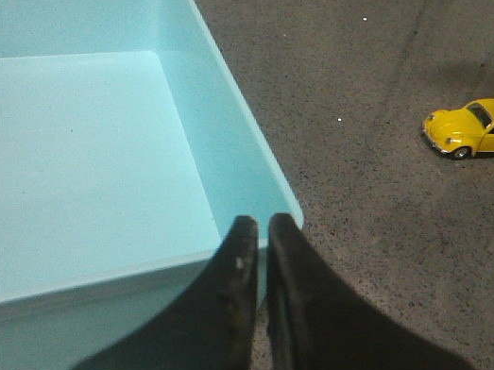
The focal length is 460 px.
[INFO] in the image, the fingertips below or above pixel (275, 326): above
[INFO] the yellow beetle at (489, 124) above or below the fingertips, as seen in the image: above
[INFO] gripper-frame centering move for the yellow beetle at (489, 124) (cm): right by 20.2 / down by 6.0
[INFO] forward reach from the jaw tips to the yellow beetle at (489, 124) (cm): 28.6
